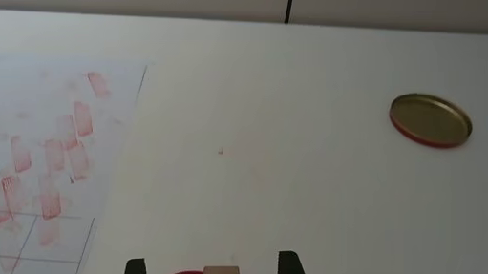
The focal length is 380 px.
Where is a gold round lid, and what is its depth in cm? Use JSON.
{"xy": [430, 118], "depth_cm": 31.5}
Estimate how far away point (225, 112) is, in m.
0.322
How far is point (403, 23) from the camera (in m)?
0.409
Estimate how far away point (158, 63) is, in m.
0.361
